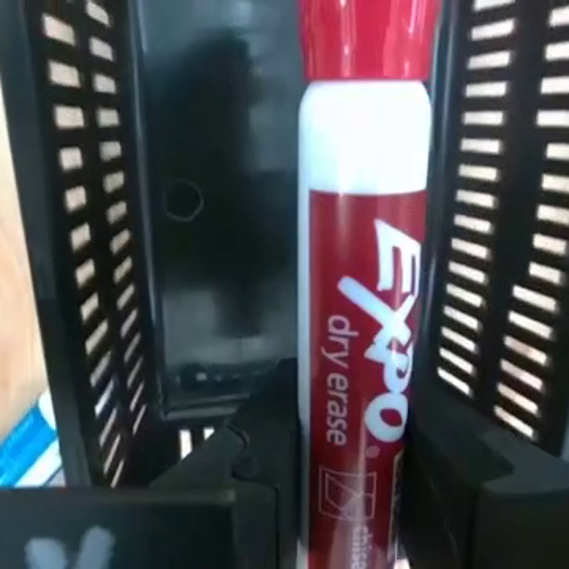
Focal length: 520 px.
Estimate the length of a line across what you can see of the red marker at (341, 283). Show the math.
Physical size ~ 1.6 cm
Edge pixels: (299, 283), (418, 285)
Size in pixels = sqrt((418 - 299)**2 + (285 - 283)**2) = 119 px
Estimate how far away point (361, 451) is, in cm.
7.2
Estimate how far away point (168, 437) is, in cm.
13.9
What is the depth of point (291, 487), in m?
0.072
